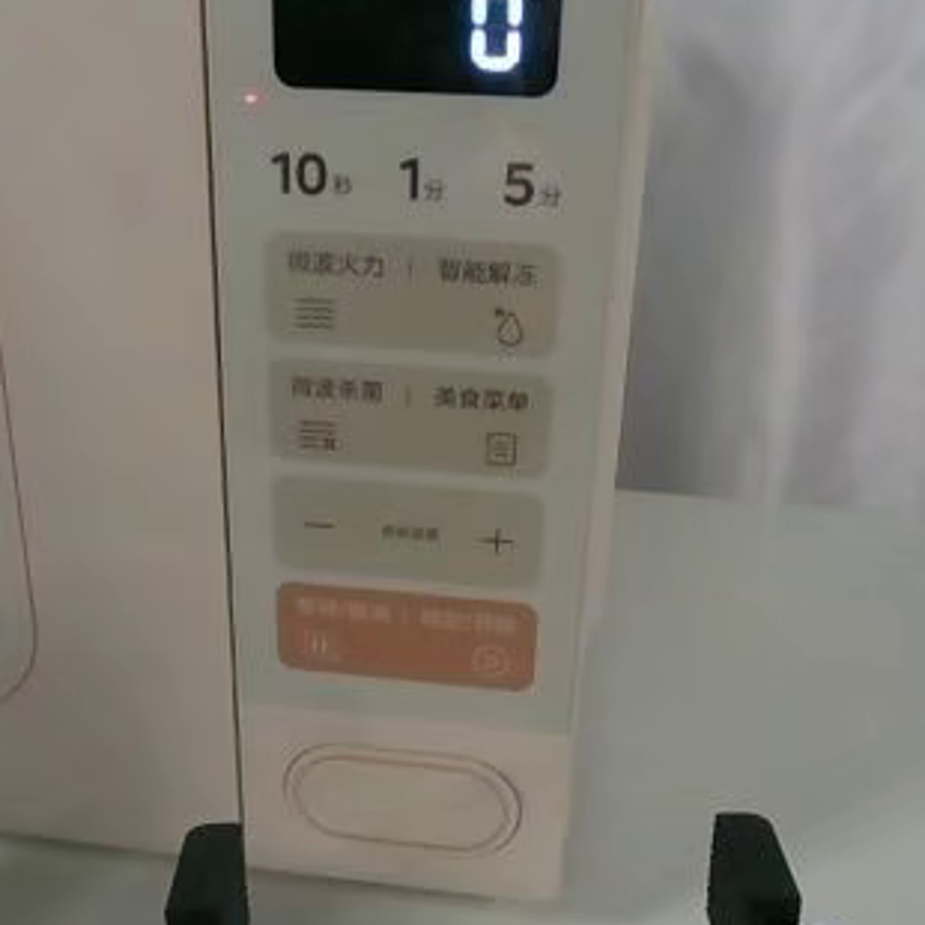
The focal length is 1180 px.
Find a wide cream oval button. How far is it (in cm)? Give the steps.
Location: (386, 798)
Edge pixels: (289, 788), (517, 810)
Size in pixels = sqrt((517 - 289)^2 + (810 - 788)^2) = 229 px
Actual size ≈ 5.6 cm
Distance from the camera = focal length * actual size / size in pixels = 1180 * 5.6 / 229 = 28.9 cm
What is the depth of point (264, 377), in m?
0.24
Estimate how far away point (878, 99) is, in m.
0.55
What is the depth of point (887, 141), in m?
0.55
